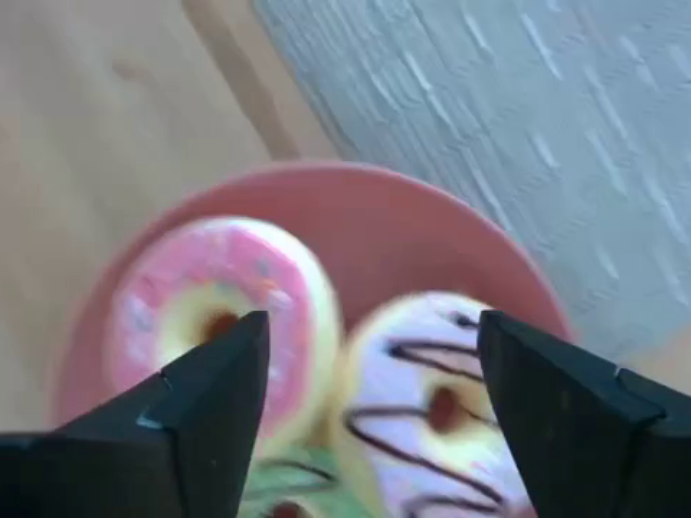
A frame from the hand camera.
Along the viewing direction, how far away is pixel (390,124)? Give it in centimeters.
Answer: Depth: 19.6 centimeters.
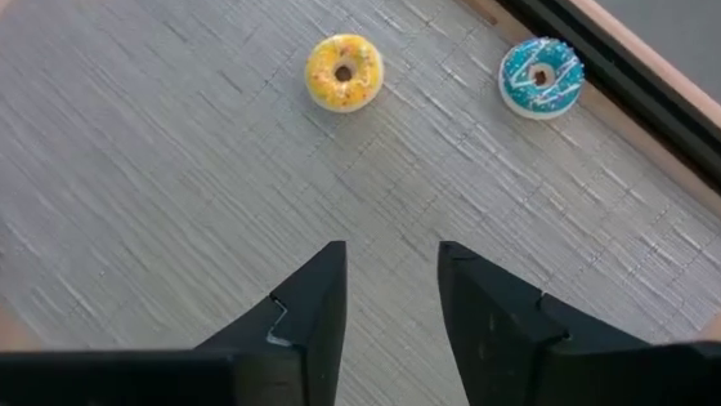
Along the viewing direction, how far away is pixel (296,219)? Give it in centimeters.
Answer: Depth: 27.8 centimeters.
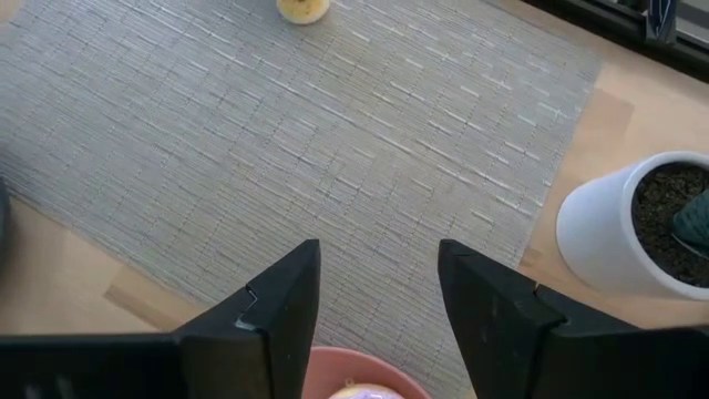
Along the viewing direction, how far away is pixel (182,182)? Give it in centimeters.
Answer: Depth: 29.8 centimeters.
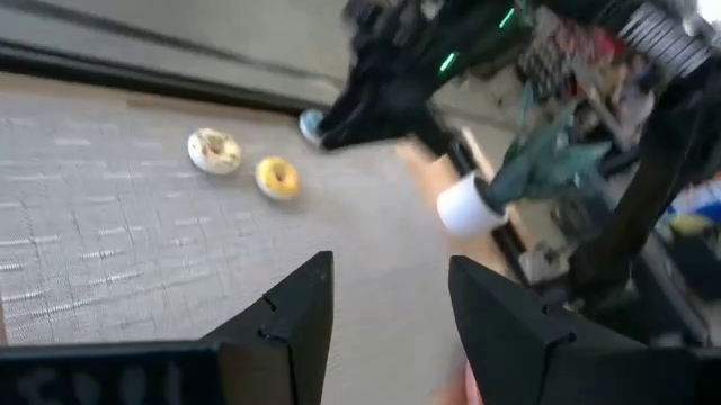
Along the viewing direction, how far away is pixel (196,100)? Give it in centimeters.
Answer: Depth: 40.6 centimeters.
